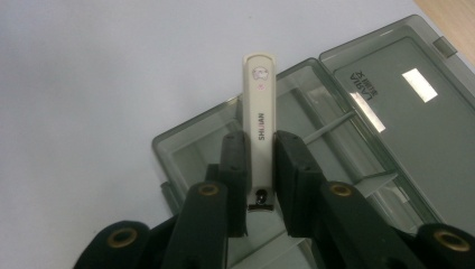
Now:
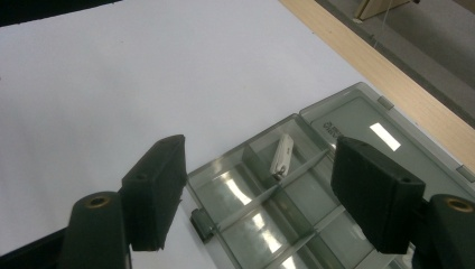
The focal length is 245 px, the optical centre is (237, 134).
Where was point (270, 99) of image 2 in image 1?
[283, 35]
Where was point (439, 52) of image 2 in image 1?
out of view
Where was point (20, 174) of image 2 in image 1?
out of view
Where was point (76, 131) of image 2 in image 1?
[32, 70]
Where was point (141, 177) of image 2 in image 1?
on the gripper
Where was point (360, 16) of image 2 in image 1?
out of view
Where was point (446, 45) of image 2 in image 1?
out of view
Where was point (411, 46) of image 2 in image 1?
out of view
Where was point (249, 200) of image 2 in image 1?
hidden
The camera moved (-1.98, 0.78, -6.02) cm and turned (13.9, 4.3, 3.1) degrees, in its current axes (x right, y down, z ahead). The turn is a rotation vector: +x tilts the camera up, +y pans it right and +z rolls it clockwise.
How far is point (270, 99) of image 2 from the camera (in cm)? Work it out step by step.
In image 1: (283, 35)
Lens distortion: small
Without the rotation = (283, 35) rotated by (-13.9, -4.3, -3.1) degrees = (258, 98)
Shift in x = 258 - 270 = -12 px
Pixels from centre = 258 - 237 = 21 px
Depth = (focal length · move right - pixels from centre · move ahead) / shift = (245 · (-1.98) - 21 · (-6.02)) / (-12) = (-485.1 - (-126.42)) / (-12) = -358.68 / (-12) = 29.9 cm
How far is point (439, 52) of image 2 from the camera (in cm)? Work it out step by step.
In image 1: out of view, so can't triangulate
Estimated depth ≈ 148.8 cm
